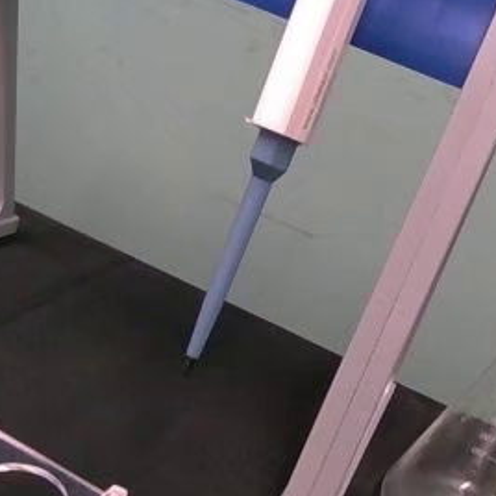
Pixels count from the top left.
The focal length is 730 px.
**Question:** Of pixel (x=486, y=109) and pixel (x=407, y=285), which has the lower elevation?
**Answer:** Pixel (x=407, y=285) is lower.

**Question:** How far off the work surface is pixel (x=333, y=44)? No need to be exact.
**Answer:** It's 202 millimeters up.

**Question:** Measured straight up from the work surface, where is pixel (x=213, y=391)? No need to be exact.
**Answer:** Its height is 0 millimeters.

